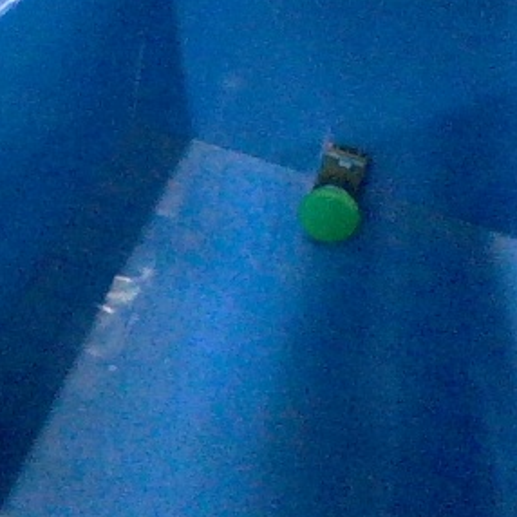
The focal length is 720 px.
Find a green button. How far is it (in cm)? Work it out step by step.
Position in the image: (328, 214)
Edges: (300, 213), (358, 213)
Size in the image = 358 - 300 = 58 px
Physical size: about 3.6 cm
Distance from the camera = focal length * physical size / size in the image = 720 * 3.6 / 58 = 44.7 cm
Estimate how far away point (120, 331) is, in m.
0.39
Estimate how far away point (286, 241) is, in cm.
47.1
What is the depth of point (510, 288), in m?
0.47
